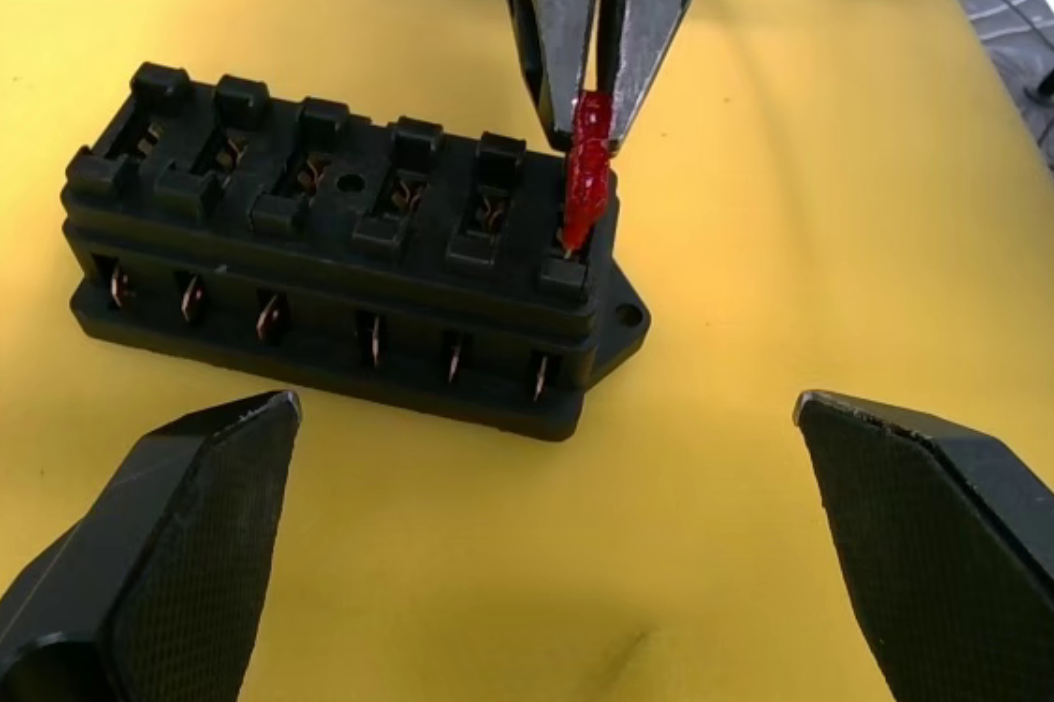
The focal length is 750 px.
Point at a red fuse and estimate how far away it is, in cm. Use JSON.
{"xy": [588, 175], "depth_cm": 11.2}
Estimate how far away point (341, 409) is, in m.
0.134
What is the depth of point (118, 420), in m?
0.128
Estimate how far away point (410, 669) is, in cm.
10.8
